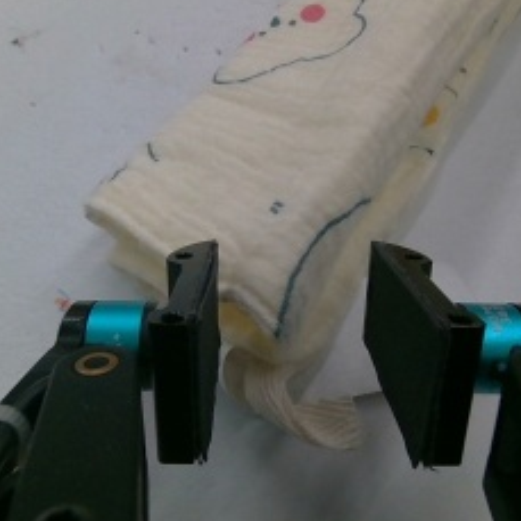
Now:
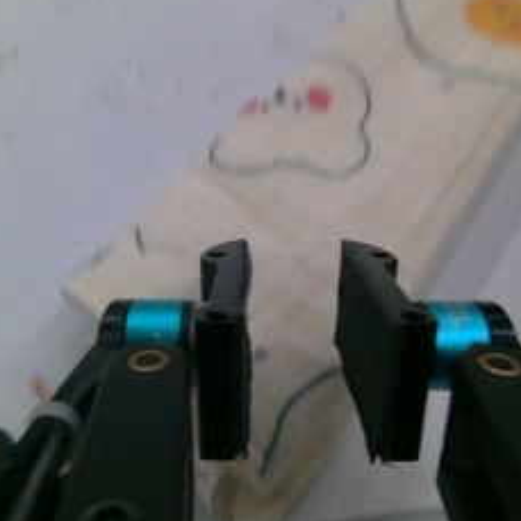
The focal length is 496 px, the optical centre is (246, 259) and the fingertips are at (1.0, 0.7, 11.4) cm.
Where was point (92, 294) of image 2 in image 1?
[114, 205]
